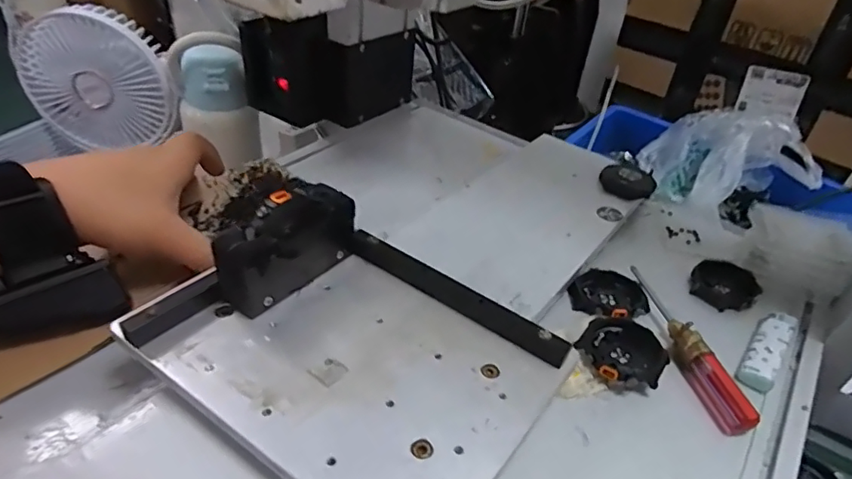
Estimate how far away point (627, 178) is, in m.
0.475
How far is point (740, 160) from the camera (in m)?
0.678
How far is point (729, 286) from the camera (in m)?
0.421
